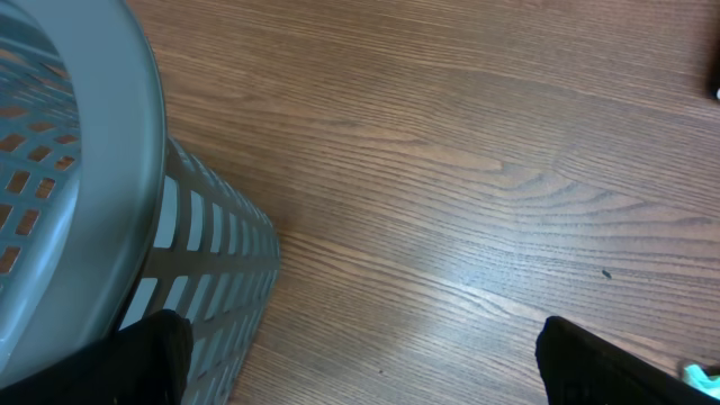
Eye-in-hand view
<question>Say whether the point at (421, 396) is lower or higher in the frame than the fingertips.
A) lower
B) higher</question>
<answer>A) lower</answer>
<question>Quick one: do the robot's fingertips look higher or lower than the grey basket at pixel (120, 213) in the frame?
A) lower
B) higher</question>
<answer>A) lower</answer>
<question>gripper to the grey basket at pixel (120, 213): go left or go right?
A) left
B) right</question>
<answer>A) left</answer>
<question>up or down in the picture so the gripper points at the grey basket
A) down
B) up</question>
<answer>B) up</answer>
